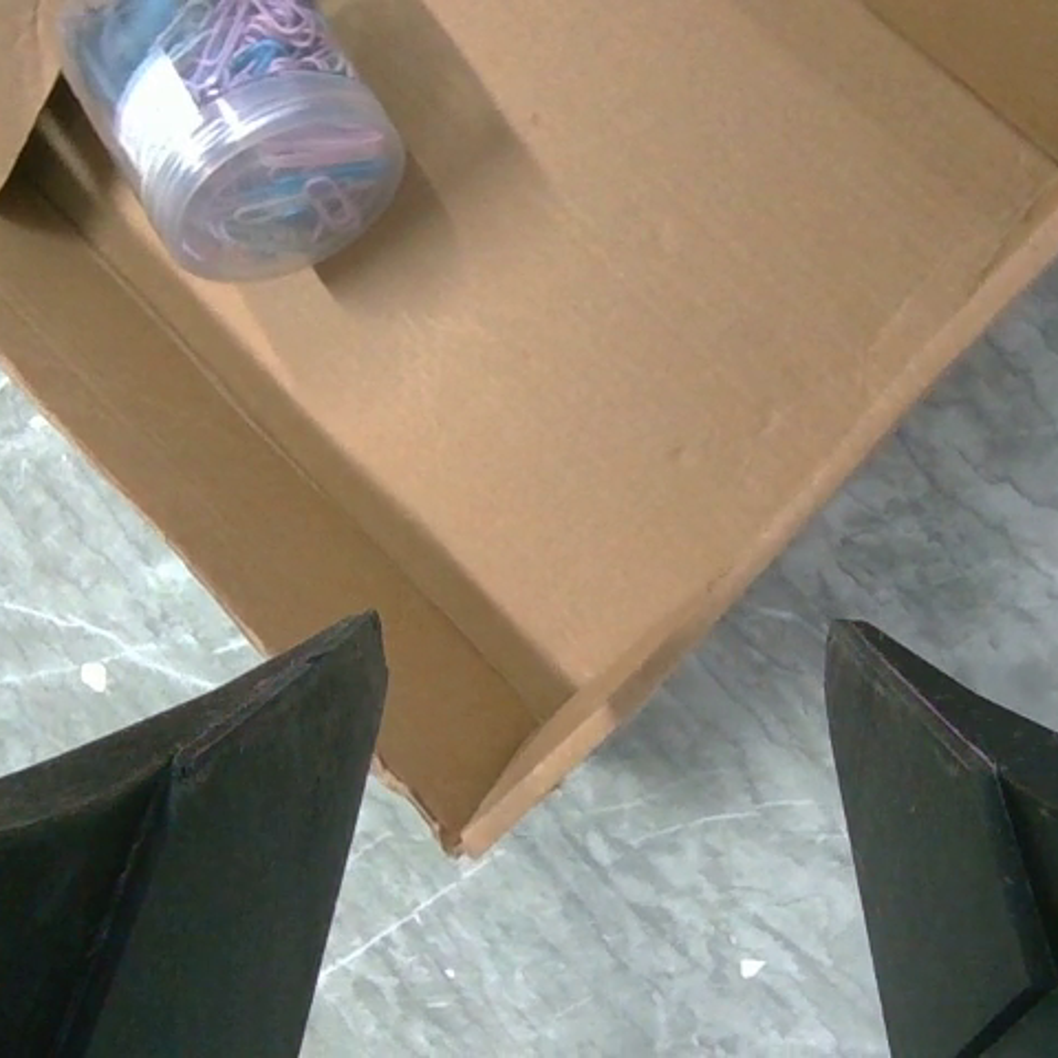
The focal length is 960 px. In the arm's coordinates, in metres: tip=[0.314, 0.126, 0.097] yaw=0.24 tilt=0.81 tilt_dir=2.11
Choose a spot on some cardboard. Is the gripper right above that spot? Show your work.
Cardboard: pixel (497, 430)
Going straight down, the gripper lands at: (728, 566)
Offset right in the picture ~ -0.060 m
Offset up in the picture ~ 0.033 m
Picture right, in the arm's axes = (cos(yaw), sin(yaw)) = (cos(0.24), sin(0.24)) = (0.971, 0.238)
Picture up, in the arm's axes = (-sin(yaw), cos(yaw)) = (-0.238, 0.971)
Move = offset right * picture right + offset up * picture up = -0.060 * (0.971, 0.238) + 0.033 * (-0.238, 0.971) = (-0.066, 0.018) m
New position = tip + move = (0.314, 0.126) + (-0.066, 0.018) = (0.248, 0.144) m
Distance to move = sqrt((-0.066)**2 + 0.018**2) = 0.068 m
Lined up (within 0.02 m)? 0.068 >= 0.02, so no
